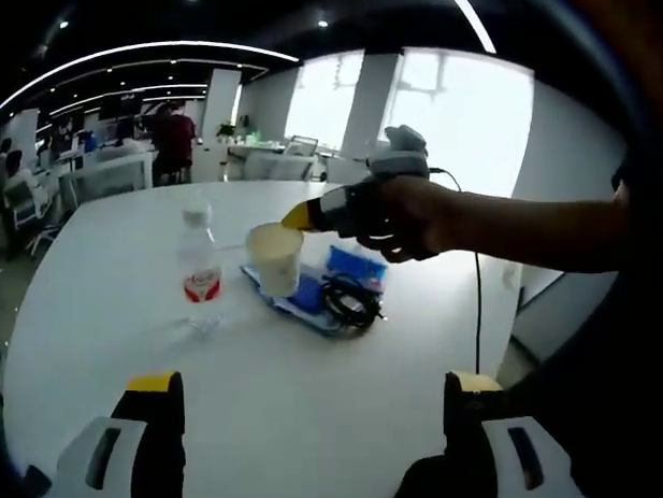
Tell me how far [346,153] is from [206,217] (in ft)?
10.631

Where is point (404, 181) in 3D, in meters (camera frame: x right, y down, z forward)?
(0.075, -0.071, 0.220)

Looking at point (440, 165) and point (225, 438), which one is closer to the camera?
point (225, 438)

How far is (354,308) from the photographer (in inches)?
15.04

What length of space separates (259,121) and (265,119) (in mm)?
264

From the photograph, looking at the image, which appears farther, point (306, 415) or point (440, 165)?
point (440, 165)

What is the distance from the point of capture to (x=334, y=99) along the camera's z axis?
10.086 ft

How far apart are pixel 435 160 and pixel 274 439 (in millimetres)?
2608

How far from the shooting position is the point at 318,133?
351.5 centimetres

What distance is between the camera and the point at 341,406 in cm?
24.8

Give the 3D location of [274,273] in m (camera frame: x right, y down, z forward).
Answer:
(-0.072, 0.031, 0.281)

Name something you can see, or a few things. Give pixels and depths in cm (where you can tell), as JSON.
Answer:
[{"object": "flat blue-and-white pack", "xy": [299, 298]}, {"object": "blue packet", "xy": [357, 264], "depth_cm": 48.5}, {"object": "cream paper cup", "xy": [276, 258], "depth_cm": 26.8}, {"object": "black coiled cable", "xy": [351, 301]}, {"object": "clear water bottle", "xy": [201, 264]}, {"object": "white table", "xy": [120, 242]}]

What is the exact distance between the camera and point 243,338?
0.310 m

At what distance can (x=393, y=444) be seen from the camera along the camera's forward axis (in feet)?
0.664

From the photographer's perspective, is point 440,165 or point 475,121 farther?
point 440,165

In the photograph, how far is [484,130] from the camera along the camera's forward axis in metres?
1.644

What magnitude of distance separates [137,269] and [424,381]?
61.1cm

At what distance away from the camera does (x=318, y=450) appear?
7.41 inches
